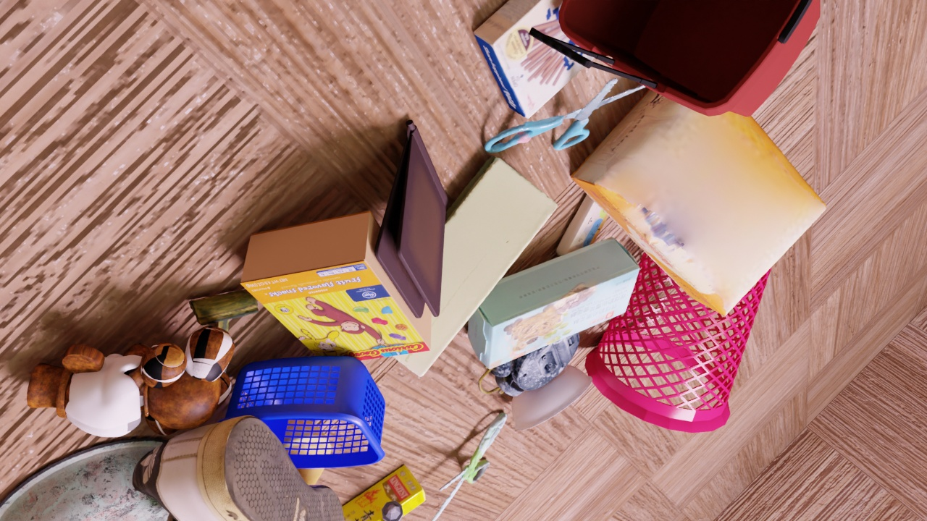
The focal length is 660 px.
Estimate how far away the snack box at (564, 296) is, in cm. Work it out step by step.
Edges: (467, 336), (639, 265)
True size across the view ≈ 18.7 cm
Size in the image = √((639 - 467)² + (336 - 265)²) = 186 px
Depth = focal length × true size / size in the image = 660 × 18.7 / 186 = 66.4 cm
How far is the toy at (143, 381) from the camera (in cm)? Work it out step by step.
Edges: (27, 402), (227, 375)
True size across the view ≈ 13.1 cm
Size in the image = √((227 - 27)² + (402 - 375)²) = 202 px
Depth = focal length × true size / size in the image = 660 × 13.1 / 202 = 42.8 cm
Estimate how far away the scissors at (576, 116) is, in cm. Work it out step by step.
Edges: (497, 152), (641, 85)
True size across the view ≈ 12.8 cm
Size in the image = √((641 - 497)² + (152 - 85)²) = 159 px
Depth = focal length × true size / size in the image = 660 × 12.8 / 159 = 53.1 cm
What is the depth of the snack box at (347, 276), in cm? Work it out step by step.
Edges: (250, 237), (428, 349)
True size across the view ≈ 15.3 cm
Size in the image = √((428 - 250)² + (349 - 237)²) = 210 px
Depth = focal length × true size / size in the image = 660 × 15.3 / 210 = 48.1 cm
